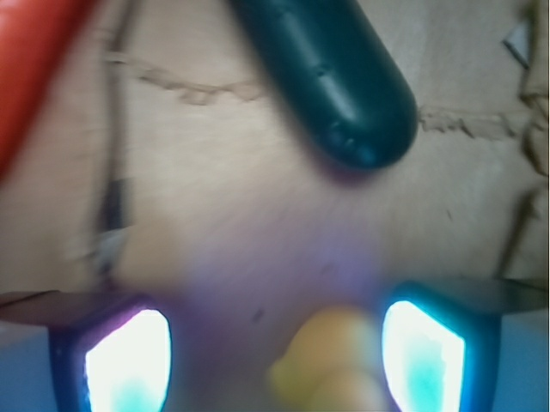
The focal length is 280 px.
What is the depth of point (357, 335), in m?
0.07
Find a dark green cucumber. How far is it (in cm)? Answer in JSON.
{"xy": [327, 60], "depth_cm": 5.0}
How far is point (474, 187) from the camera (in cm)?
6.5
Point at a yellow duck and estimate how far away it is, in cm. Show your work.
Pixel: (329, 369)
Opposite edges: (279, 359), (381, 359)
Size in pixels = 381 − 279 = 102 px
Physical size ≈ 2.6 cm
Distance = focal length × physical size ÷ size in pixels = 280 × 2.6 ÷ 102 = 7.1 cm
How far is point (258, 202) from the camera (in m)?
0.07
